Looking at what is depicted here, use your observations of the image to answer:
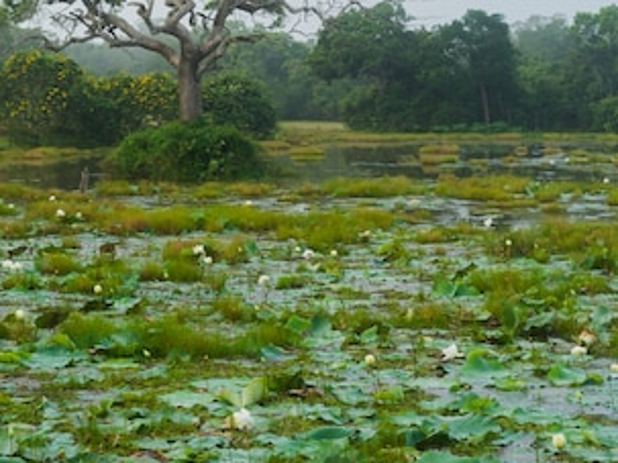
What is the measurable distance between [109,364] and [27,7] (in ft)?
79.6

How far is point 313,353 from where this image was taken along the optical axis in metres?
6.96

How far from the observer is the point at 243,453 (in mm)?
4824

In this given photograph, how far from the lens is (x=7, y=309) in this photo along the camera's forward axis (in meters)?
8.67

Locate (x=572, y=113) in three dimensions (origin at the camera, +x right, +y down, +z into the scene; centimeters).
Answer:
(1881, -844, 7191)

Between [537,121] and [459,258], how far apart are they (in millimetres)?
62978

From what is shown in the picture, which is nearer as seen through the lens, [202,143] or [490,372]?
[490,372]

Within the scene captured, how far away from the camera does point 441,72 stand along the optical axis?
6759 cm

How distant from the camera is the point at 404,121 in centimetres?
6864

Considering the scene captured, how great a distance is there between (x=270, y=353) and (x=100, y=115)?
41670 mm

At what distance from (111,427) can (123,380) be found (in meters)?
1.05

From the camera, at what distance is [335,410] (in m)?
5.46

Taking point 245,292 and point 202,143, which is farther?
point 202,143

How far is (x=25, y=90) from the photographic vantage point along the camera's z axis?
4534 cm

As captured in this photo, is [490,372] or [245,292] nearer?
[490,372]

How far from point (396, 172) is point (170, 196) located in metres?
9.95

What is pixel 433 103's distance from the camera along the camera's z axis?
69050 millimetres

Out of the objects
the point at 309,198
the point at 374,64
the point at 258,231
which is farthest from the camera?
the point at 374,64

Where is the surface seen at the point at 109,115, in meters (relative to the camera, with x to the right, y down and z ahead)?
(-9.14, -5.35, 47.41)

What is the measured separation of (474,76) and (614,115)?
32.1ft

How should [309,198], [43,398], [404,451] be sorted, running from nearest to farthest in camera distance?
[404,451] → [43,398] → [309,198]

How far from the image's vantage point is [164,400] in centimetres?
555

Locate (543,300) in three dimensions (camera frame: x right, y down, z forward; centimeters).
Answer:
(196, 58, 852)
